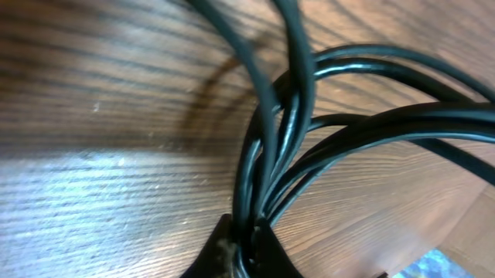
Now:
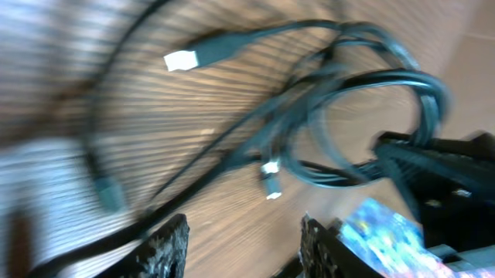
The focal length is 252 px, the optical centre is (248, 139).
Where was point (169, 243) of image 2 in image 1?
on the gripper
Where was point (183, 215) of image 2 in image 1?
on the gripper
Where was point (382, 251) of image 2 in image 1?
out of view
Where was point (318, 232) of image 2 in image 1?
on the gripper
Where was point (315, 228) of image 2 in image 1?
on the gripper
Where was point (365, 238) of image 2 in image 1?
out of view
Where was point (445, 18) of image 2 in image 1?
out of view
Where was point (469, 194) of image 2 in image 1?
out of view
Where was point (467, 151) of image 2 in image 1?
out of view
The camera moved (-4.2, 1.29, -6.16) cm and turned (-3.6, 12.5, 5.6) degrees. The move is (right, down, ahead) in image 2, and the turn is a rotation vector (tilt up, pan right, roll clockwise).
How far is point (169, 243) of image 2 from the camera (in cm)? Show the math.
Same point in image 1: it moves with the camera, so can't triangulate
Depth: about 7.3 cm
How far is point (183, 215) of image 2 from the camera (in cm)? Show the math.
Same point in image 1: it moves with the camera, so can't triangulate
Depth: about 9.0 cm
